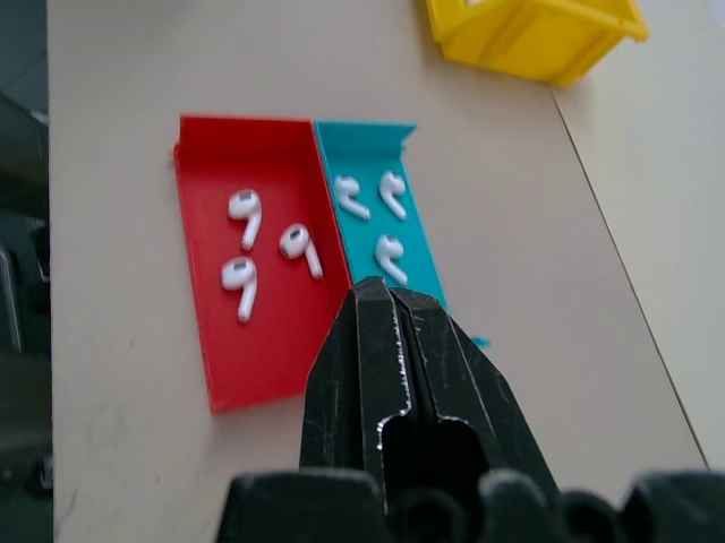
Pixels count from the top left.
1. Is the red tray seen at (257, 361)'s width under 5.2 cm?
no
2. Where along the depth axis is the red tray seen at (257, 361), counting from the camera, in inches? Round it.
9 in
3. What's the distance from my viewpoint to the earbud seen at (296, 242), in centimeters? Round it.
25 cm
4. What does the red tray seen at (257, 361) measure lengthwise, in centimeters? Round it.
15 cm
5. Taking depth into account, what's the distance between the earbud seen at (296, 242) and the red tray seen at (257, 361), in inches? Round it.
3 in
